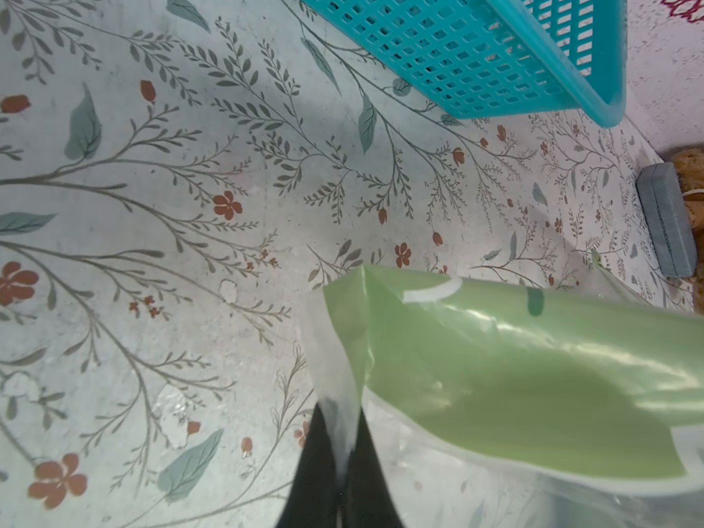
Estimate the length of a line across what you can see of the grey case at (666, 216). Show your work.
Actual size ~ 16.2 cm
Edges: (651, 165), (684, 277)
Size in pixels = sqrt((684 - 651)**2 + (277 - 165)**2) = 117 px
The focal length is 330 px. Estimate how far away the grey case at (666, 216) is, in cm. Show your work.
Depth = focal length * actual size / size in pixels = 330 * 16.2 / 117 = 45.7 cm
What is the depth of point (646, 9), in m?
0.411
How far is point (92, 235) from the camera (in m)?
0.149
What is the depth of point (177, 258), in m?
0.165
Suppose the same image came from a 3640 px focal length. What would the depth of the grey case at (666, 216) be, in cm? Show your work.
Depth = focal length * actual size / size in pixels = 3640 * 16.2 / 117 = 504.0 cm
